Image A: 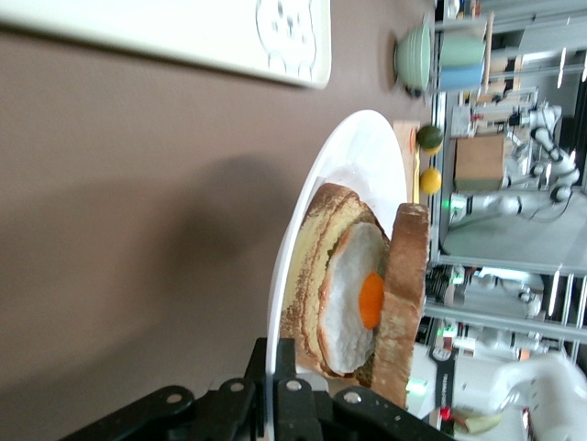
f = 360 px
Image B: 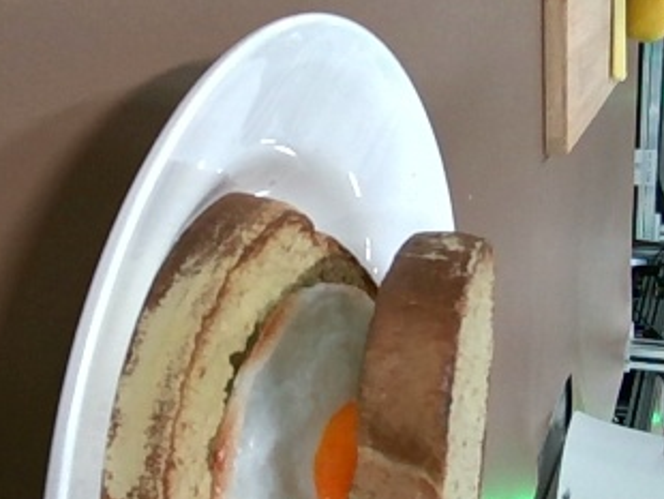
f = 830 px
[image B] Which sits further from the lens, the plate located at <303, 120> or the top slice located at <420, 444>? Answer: The plate.
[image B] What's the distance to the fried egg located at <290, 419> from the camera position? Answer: 19.0 cm.
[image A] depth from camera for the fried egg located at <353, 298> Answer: 20.1 cm.
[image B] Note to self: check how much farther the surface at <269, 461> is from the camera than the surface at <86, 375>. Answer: 6.3 cm.
